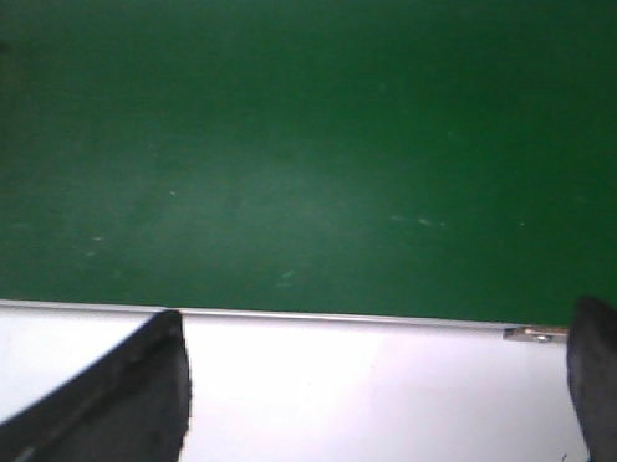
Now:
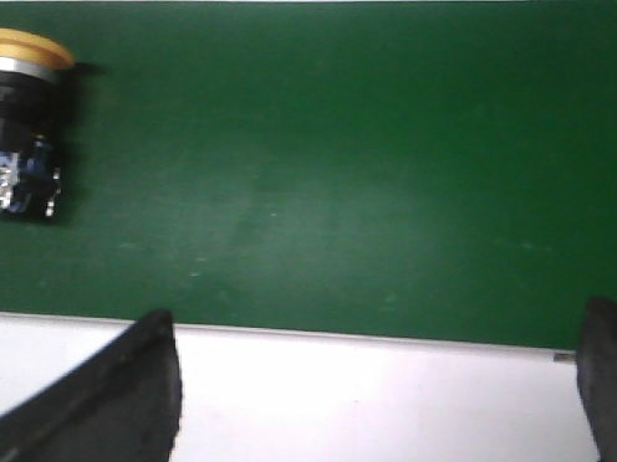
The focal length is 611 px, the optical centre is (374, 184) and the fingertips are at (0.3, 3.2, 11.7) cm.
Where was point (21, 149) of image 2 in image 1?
out of view
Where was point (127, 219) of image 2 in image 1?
[23, 199]
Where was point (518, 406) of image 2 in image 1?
[469, 385]
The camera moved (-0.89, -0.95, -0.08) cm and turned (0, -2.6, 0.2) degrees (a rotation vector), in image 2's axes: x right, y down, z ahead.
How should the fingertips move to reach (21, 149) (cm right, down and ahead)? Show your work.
Same point in image 1: out of view, so can't triangulate
Depth by eye ≈ 26.7 cm
Right of the camera ≈ -15.2 cm
Down from the camera ≈ -1.5 cm
Offset = (right, down, depth) - fingertips = (-15.2, -1.5, 26.7) - (0.3, 3.2, 11.7) = (-15.5, -4.7, 15.0) cm
Is that point where the fingertips would close? no
